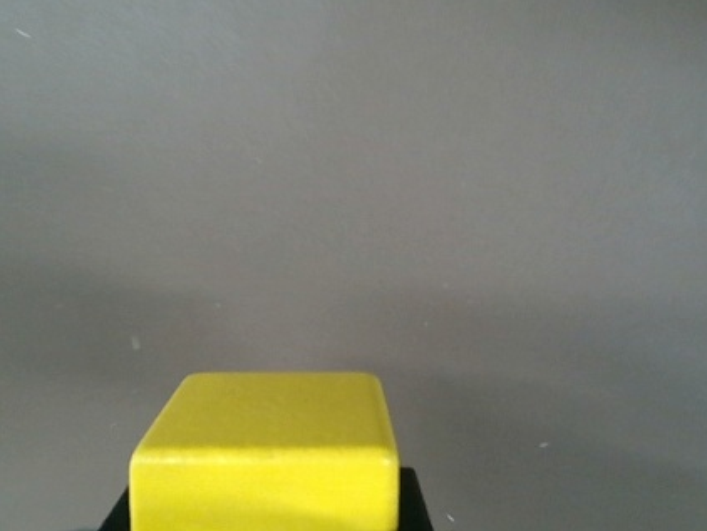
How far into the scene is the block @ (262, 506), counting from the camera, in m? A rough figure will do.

0.12 metres

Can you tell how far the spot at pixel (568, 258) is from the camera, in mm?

282 millimetres

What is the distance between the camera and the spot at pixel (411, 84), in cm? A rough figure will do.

27 centimetres

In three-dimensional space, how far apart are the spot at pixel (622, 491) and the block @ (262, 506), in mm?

238 millimetres

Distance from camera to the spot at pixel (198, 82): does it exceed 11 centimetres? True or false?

True

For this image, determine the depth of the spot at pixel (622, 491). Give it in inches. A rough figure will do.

12 inches

